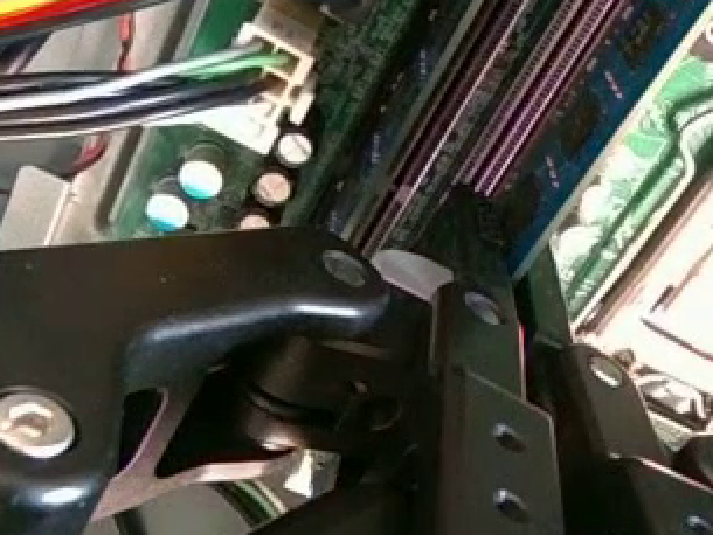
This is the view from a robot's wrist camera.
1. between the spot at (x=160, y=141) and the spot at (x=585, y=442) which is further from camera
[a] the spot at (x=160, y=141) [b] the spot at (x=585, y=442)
a
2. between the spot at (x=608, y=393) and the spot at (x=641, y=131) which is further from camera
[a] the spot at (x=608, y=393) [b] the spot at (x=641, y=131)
b
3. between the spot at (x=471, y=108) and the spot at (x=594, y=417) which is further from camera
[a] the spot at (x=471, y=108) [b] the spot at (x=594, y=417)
a
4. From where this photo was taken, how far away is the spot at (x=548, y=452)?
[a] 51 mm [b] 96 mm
b
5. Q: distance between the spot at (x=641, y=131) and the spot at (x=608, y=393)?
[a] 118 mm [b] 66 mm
b
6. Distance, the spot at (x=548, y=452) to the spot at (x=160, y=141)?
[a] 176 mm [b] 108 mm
b
